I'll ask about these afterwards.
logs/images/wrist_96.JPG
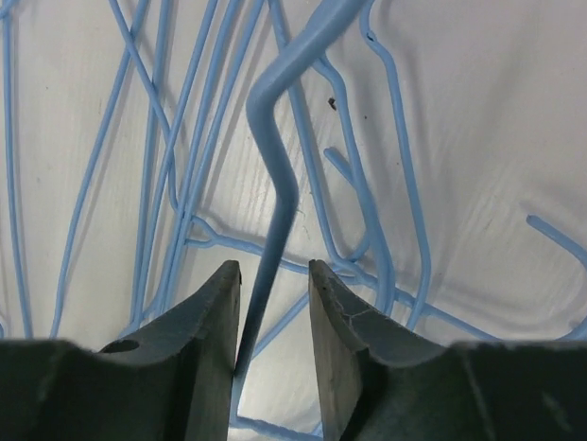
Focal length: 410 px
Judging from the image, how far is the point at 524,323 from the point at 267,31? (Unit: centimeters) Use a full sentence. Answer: The estimated distance from the point at 267,31 to the point at 524,323 is 16.9 centimetres.
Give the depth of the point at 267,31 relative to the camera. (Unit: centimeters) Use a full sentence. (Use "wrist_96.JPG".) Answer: The point at 267,31 has a depth from the camera of 18.0 centimetres.
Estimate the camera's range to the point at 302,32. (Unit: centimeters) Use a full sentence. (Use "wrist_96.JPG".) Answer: Measured from the camera, the point at 302,32 is 17.5 centimetres away.
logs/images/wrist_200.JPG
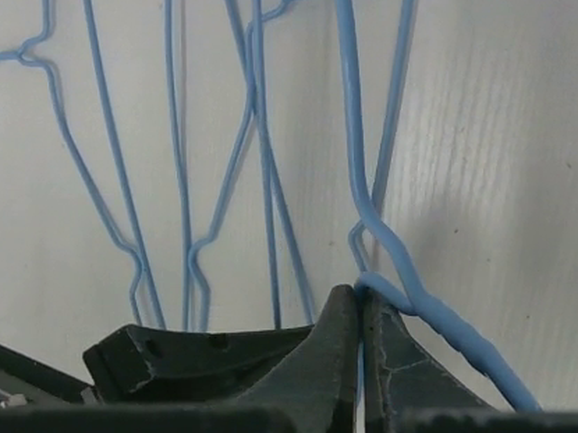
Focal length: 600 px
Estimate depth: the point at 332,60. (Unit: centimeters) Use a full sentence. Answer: The distance between the lens and the point at 332,60 is 30.3 centimetres.
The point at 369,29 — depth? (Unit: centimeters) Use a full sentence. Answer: Measured from the camera, the point at 369,29 is 28.9 centimetres away.
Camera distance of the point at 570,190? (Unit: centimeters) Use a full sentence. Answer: The depth of the point at 570,190 is 24.9 centimetres.
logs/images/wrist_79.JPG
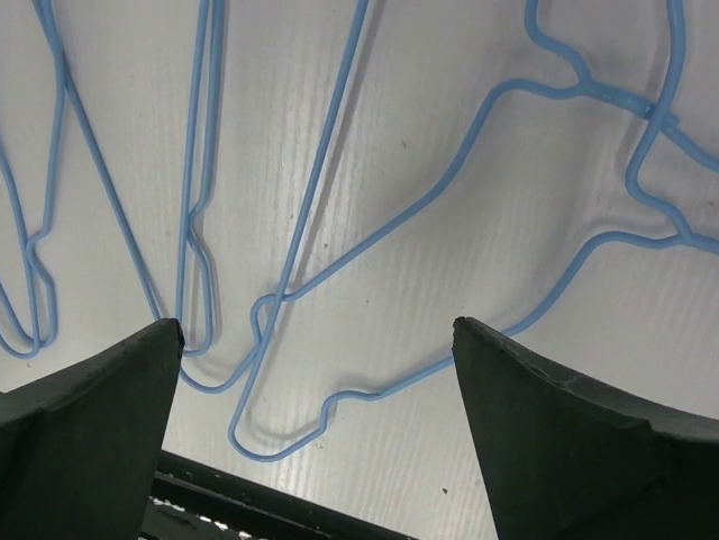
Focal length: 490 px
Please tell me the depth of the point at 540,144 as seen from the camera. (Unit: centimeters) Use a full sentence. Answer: Looking through the camera, the point at 540,144 is about 18.6 centimetres away.
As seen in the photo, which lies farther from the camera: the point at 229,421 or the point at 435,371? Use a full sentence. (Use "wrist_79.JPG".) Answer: Seen from the camera, of the point at 229,421 and the point at 435,371 the further one is the point at 229,421.
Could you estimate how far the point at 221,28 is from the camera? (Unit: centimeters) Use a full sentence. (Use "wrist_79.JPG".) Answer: By my estimate, the point at 221,28 is 20.0 centimetres from the camera.
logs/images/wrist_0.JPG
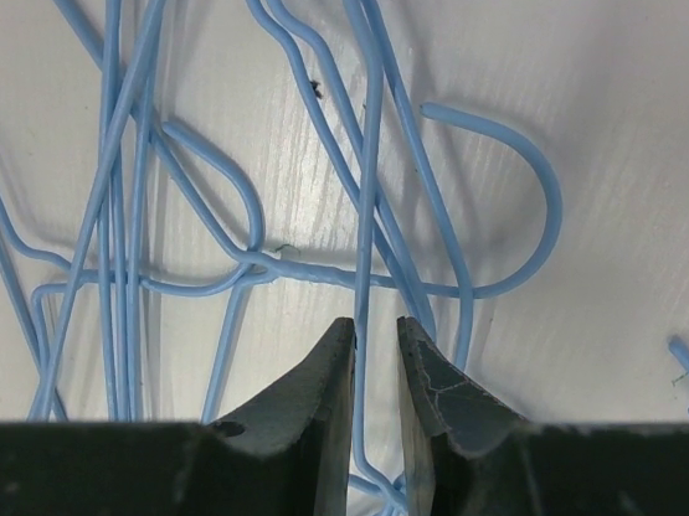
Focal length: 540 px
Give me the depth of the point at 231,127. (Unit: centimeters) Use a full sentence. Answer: Relative to the camera, the point at 231,127 sits at a depth of 17.2 centimetres.
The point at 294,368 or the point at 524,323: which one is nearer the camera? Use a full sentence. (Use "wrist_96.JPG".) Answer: Between the point at 294,368 and the point at 524,323, the lens is nearest to the point at 524,323.
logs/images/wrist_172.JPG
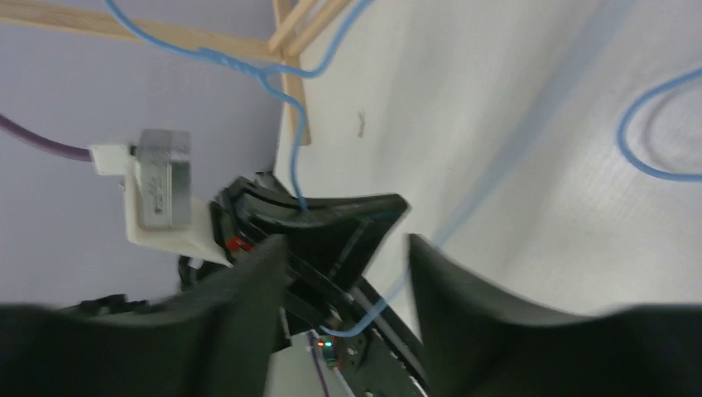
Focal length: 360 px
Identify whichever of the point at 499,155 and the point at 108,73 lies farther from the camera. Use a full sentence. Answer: From the camera's viewpoint, the farther of the point at 499,155 and the point at 108,73 is the point at 108,73.
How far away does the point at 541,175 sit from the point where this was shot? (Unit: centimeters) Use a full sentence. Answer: The point at 541,175 lies at roughly 24.8 centimetres from the camera.
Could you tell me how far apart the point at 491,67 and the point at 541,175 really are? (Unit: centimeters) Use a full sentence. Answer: The Euclidean distance from the point at 491,67 to the point at 541,175 measures 9.1 centimetres.
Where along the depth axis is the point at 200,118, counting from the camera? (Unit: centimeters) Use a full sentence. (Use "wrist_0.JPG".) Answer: From where the picture was taken, the point at 200,118 is about 17.4 centimetres away.
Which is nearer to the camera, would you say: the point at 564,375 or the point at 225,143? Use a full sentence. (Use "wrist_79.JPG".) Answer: Weighing the point at 564,375 against the point at 225,143 for camera distance, the nearer is the point at 564,375.
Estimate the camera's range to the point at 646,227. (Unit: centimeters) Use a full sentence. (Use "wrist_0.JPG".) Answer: Along the camera's viewing axis, the point at 646,227 is 14.3 centimetres out.
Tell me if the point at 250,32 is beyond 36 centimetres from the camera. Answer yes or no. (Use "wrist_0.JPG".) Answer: no
